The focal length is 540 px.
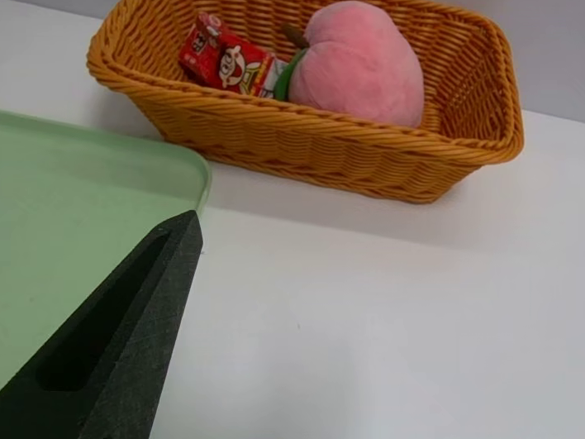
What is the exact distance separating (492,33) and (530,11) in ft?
0.184

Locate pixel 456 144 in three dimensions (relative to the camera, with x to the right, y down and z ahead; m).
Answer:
(0.107, -0.049, 0.340)

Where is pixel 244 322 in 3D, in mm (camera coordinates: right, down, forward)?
(-29, 65, 338)

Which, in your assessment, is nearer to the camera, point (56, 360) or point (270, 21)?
point (56, 360)

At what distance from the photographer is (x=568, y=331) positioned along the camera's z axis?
0.354 meters

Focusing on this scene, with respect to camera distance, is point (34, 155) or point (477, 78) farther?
point (477, 78)

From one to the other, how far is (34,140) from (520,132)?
1.151ft

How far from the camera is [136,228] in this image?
377mm

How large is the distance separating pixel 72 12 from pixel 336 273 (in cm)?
37.1

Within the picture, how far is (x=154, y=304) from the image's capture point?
0.097 m

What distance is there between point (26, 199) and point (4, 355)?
116 mm

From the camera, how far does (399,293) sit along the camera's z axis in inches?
14.30

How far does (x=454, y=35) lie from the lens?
1.533ft

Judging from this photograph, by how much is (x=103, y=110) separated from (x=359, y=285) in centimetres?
25.3

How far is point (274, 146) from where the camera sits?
1.275ft

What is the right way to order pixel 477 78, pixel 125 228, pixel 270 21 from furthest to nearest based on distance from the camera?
pixel 270 21 → pixel 477 78 → pixel 125 228

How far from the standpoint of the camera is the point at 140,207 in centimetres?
38.9

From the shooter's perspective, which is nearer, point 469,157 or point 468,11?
point 469,157

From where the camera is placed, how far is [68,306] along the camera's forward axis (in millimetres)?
336

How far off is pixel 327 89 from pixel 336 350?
7.15 inches

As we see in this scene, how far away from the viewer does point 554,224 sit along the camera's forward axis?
1.388 feet

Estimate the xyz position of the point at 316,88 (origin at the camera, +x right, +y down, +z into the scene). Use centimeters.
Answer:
(1.9, -9.3, 38.9)

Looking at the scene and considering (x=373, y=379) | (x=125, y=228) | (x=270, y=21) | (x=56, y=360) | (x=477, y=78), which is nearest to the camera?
(x=56, y=360)
